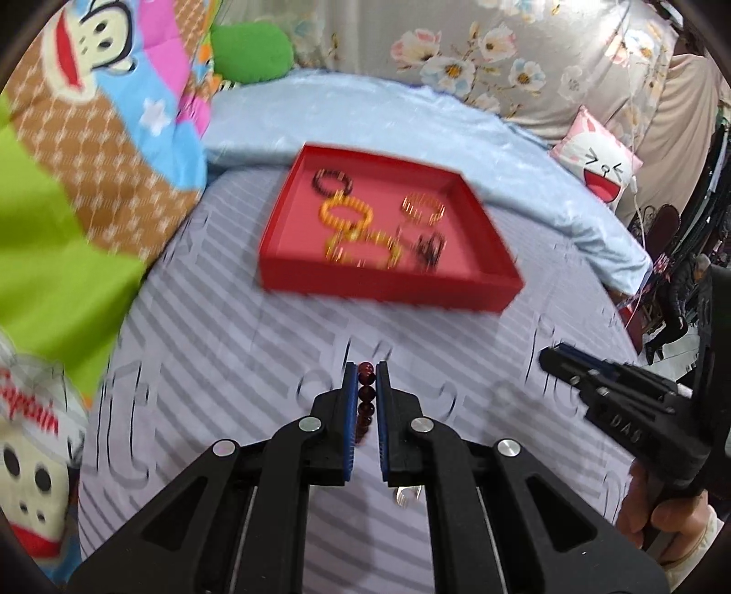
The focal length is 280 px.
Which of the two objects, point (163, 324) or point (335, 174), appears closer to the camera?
point (163, 324)

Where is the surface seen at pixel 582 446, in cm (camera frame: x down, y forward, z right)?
(14.8, 18.7, 21.6)

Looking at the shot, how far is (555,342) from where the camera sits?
265mm

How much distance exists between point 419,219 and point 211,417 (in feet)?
1.043

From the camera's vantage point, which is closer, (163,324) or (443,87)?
(163,324)

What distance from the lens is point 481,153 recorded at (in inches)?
21.15

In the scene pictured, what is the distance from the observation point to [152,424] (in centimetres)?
14.1

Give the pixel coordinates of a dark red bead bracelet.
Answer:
(365,397)

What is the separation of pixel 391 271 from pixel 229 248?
164 millimetres

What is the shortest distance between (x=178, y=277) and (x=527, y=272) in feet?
1.347

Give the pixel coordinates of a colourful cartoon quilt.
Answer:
[92,151]

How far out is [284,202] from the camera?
275 millimetres

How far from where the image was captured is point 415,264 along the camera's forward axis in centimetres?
29.4

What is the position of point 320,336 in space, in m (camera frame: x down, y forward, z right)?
(0.031, 0.220, -0.036)

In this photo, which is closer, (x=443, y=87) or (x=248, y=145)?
(x=248, y=145)

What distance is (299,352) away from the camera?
207 mm

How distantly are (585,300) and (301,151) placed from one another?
1.502 ft

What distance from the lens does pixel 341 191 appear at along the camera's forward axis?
356 millimetres

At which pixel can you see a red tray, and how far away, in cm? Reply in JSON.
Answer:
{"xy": [389, 287], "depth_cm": 23.2}

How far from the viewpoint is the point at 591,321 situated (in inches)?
11.91
